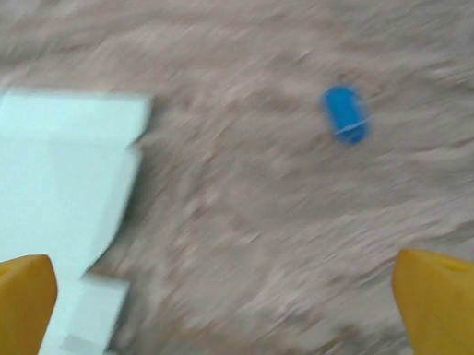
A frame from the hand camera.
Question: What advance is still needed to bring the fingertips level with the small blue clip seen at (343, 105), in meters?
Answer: 0.172

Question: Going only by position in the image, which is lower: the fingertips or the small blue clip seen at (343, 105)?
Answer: the fingertips

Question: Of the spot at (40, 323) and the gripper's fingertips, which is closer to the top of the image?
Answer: the gripper's fingertips

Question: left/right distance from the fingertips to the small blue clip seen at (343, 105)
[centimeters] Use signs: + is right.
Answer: +8.8

